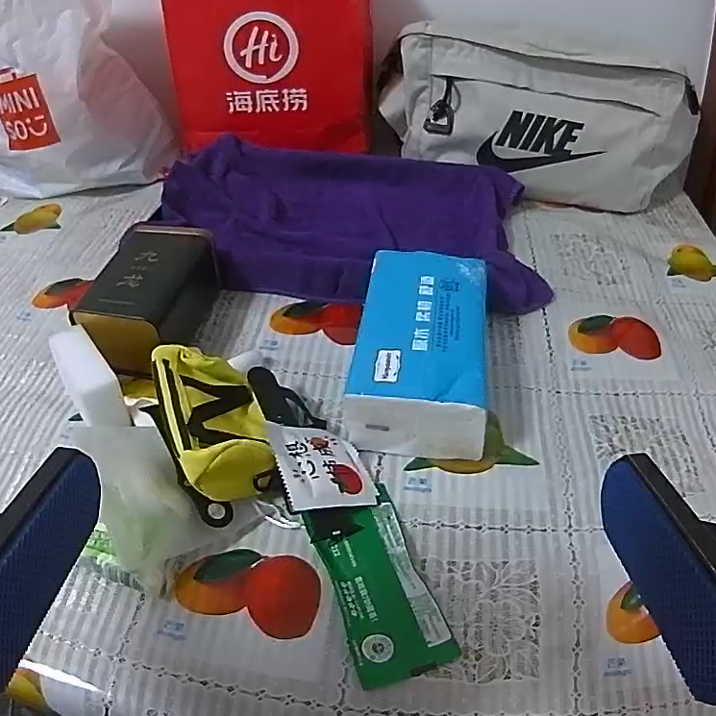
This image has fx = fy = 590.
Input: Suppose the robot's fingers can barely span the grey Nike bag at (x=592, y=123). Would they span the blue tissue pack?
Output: yes
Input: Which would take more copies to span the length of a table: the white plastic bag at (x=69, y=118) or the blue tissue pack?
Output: the blue tissue pack
